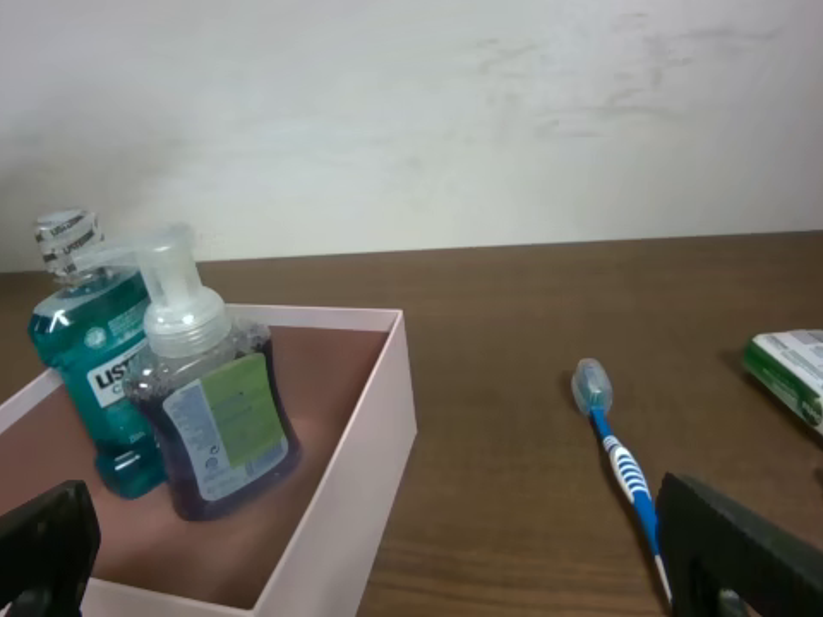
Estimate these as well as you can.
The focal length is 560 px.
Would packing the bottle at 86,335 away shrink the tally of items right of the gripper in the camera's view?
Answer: no
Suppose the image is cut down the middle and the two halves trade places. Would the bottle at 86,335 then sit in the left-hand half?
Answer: no
